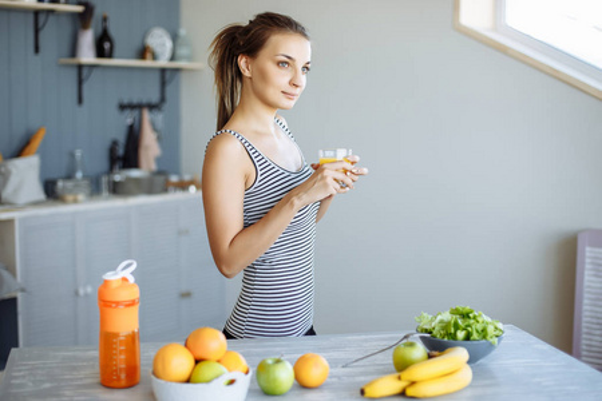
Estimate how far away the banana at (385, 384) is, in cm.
157.5
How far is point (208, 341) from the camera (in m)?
1.521
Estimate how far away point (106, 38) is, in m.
4.539
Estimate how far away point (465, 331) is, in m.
1.776
